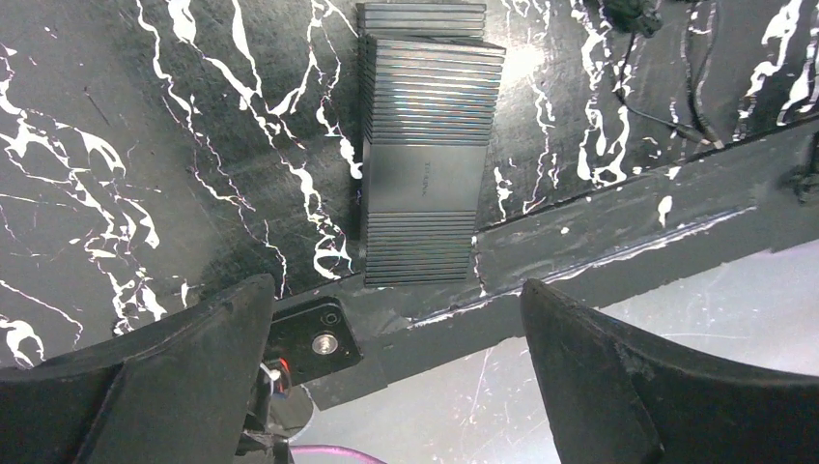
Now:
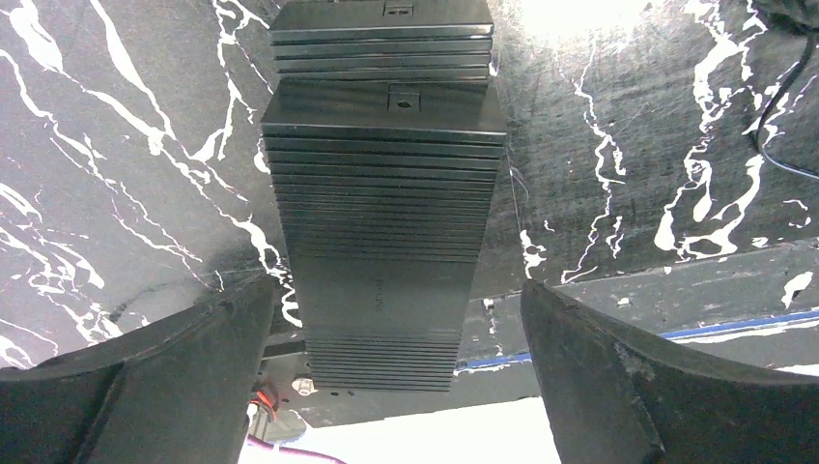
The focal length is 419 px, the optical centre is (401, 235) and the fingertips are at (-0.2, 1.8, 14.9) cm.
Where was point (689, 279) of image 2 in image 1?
[602, 207]
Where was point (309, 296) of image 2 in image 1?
[380, 181]
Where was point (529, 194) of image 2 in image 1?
[499, 137]
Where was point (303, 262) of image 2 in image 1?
[382, 149]
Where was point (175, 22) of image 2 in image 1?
[283, 10]
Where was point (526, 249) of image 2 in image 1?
[499, 184]
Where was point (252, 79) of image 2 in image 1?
[327, 51]
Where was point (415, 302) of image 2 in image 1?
[450, 181]
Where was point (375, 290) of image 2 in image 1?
[424, 173]
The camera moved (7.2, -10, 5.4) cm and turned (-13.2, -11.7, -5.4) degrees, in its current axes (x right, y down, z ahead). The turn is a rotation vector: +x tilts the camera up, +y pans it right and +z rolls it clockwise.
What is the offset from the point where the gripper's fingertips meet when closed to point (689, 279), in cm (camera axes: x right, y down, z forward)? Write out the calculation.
Same point in image 1: (602, 207)
Lens distortion: small
Without the rotation = (602, 207) rotated by (13.2, 11.7, 5.4) degrees = (740, 123)
Disparity in y = 123 - 279 = -156 px
Pixels from centre = 123 - 235 = -112 px
Depth = (focal length * move down - pixels from centre * move ahead) / disparity = (419 * (-10) - (-112) * 5.4) / (-156) = (-4190 - (-604.8)) / (-156) = -3585.2 / (-156) = 23.0 cm
Right of the camera: about 16.0 cm
Down from the camera: about 2.4 cm
From the fingertips = (right, down, depth) - fingertips = (16.0, 2.4, 23.0) - (-0.2, 1.8, 14.9) = (16.2, 0.6, 8.1) cm
Is that point where the fingertips would close? no
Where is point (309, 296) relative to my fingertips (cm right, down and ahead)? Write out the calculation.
Same point in image 1: (380, 181)
Lens distortion: small
Without the rotation = (380, 181) rotated by (13.2, 11.7, 5.4) degrees = (478, 79)
Disparity in y = 79 - 296 = -217 px
Pixels from centre = 79 - 235 = -156 px
Depth = (focal length * move down - pixels from centre * move ahead) / disparity = (419 * (-10) - (-156) * 5.4) / (-217) = (-4190 - (-842.4)) / (-217) = -3347.6 / (-217) = 15.4 cm
Right of the camera = (x - centre x) * depth / focal length = (309 - 401) * 15.4 / 419 = -3.4 cm
Down from the camera = (y - centre y) * depth / focal length = (296 - 235) * 15.4 / 419 = 2.2 cm
From the fingertips = (right, down, depth) - fingertips = (-3.4, 2.2, 15.4) - (-0.2, 1.8, 14.9) = (-3.2, 0.4, 0.5) cm
Is that point where the fingertips would close? maybe
